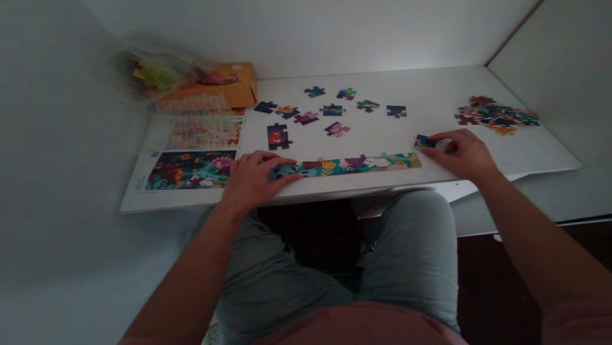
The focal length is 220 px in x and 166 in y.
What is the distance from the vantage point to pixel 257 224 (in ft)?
1.673

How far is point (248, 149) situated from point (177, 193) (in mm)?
173

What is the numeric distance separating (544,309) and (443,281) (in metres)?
0.158

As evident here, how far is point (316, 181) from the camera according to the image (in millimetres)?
413

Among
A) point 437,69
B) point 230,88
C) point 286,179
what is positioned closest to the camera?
point 286,179

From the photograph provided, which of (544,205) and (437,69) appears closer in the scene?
(544,205)

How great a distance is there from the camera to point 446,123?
0.476 m

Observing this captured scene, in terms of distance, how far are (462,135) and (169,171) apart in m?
0.570

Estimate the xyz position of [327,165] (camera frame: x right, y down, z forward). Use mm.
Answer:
(45, -18, 433)

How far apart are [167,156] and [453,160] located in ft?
1.867

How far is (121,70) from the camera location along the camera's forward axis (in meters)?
0.464

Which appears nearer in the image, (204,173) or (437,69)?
(204,173)

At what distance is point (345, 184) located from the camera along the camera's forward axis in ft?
1.333

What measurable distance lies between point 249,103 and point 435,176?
46.2 cm

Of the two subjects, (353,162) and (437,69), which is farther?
(437,69)

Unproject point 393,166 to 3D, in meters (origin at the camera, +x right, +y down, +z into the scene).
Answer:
(0.174, -0.014, 0.419)

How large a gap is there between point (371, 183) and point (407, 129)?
19.4cm

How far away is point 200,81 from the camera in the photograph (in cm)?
51.0

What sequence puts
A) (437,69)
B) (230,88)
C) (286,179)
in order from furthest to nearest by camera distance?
(437,69) → (230,88) → (286,179)

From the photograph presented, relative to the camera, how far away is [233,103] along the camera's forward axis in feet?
1.677

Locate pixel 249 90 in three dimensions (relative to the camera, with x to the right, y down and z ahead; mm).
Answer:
(-126, -246, 515)

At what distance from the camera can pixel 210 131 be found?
495mm

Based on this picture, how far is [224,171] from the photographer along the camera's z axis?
43.9 centimetres
